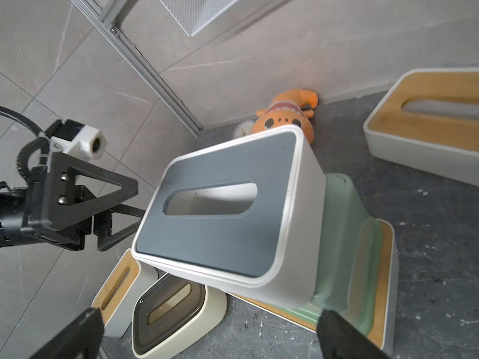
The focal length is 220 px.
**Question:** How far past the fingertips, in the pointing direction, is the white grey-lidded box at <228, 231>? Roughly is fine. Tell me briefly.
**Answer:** Close to 3 inches.

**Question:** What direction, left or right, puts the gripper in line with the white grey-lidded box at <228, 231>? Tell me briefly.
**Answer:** Looks like right.

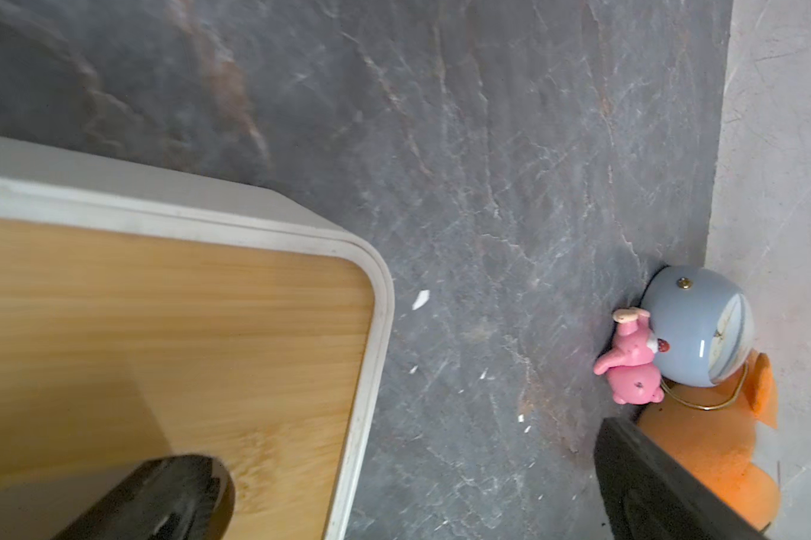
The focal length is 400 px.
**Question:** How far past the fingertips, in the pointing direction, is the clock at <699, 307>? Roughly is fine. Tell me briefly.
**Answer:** Close to 7 inches.

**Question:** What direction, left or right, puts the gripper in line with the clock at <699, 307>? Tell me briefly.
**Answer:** Looks like right.

